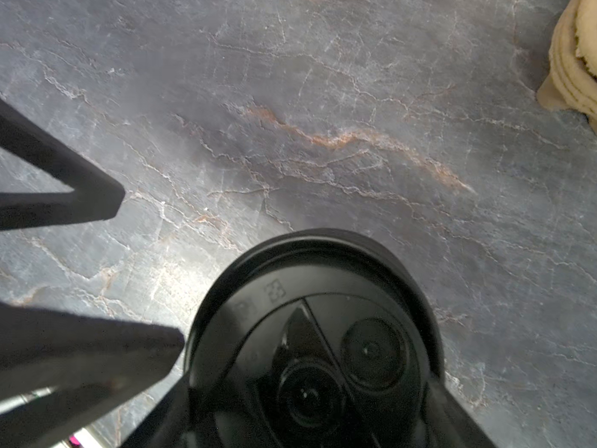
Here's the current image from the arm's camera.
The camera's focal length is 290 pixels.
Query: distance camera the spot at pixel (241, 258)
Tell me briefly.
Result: Approximately 3.9 in.
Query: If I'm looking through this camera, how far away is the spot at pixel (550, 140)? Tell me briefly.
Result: It's about 7.8 in away.
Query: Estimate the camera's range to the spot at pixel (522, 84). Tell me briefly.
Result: Somewhere near 8.0 in.
